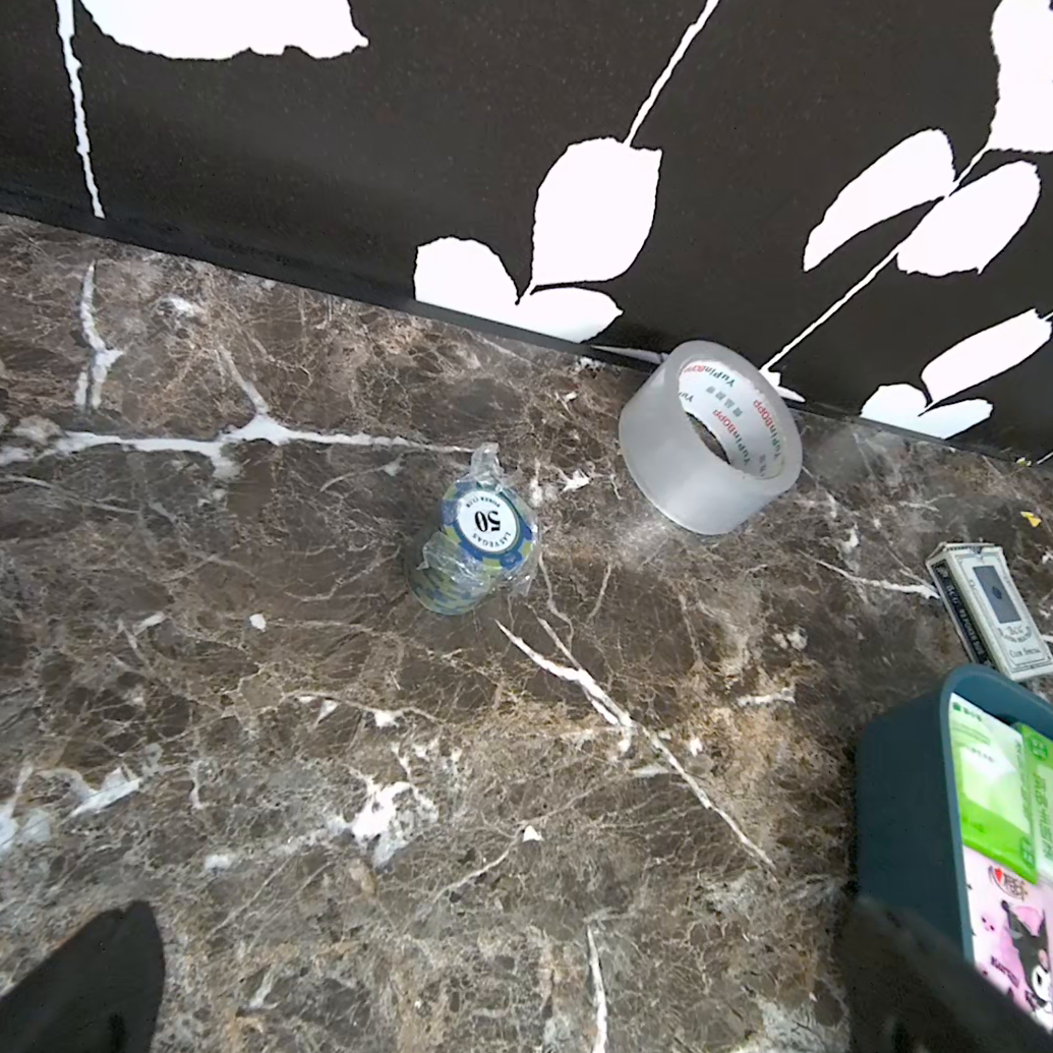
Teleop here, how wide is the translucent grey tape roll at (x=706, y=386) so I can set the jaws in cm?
~9.1 centimetres
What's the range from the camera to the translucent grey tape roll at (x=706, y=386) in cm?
~42.5 centimetres
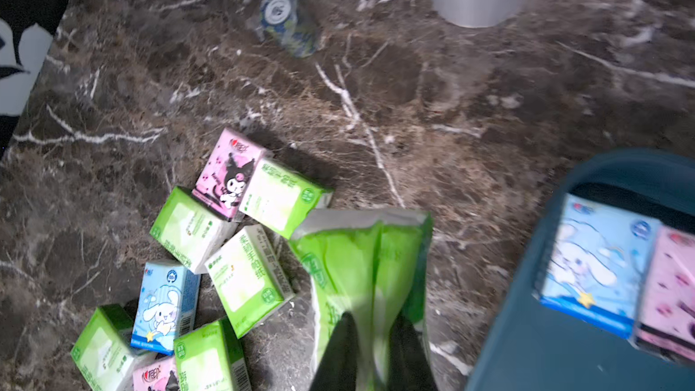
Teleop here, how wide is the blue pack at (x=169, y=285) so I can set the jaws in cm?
~5.5 centimetres
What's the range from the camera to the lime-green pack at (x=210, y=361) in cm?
~26.0 centimetres
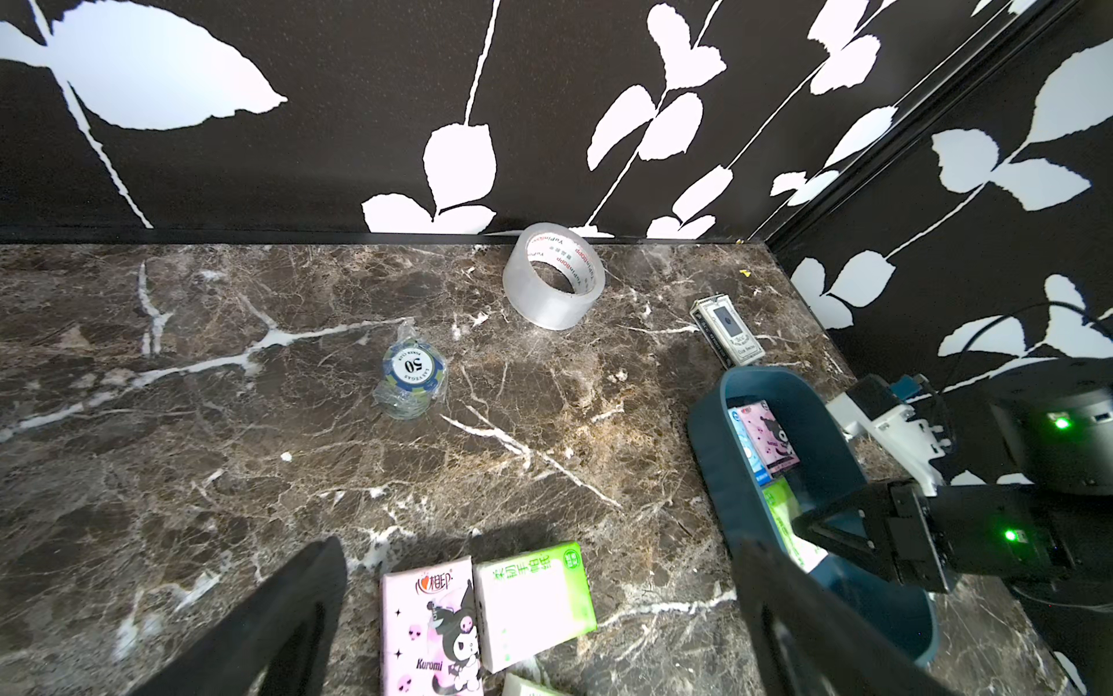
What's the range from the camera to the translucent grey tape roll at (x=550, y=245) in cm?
~42.7 centimetres
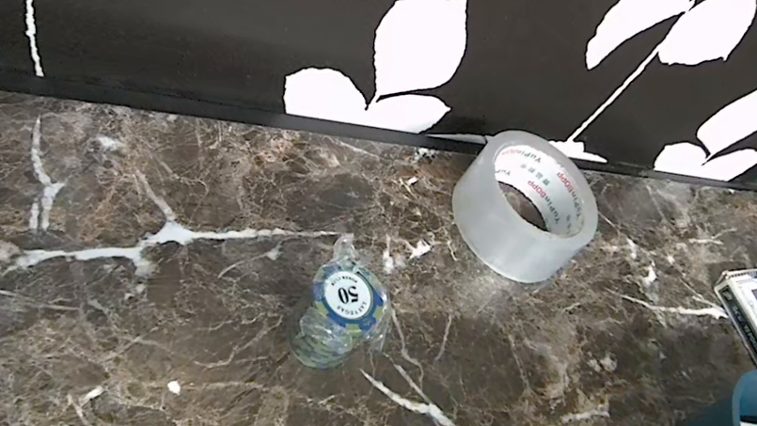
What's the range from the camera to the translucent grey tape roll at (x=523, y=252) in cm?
~44.3 centimetres
